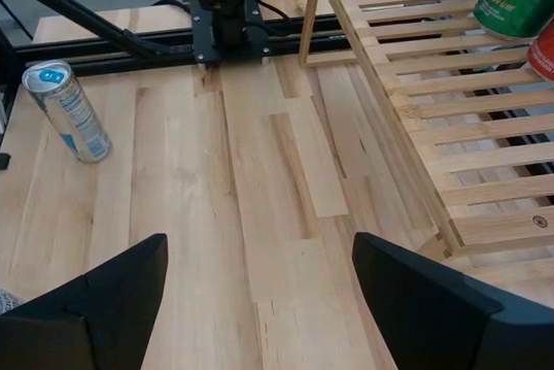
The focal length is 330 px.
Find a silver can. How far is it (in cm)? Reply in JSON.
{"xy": [52, 83], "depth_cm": 35.4}
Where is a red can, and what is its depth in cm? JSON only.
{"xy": [548, 47], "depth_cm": 27.3}
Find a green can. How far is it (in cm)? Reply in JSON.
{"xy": [514, 20], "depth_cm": 29.6}
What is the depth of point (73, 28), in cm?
61.6
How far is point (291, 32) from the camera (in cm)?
57.8
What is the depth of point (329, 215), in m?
0.410
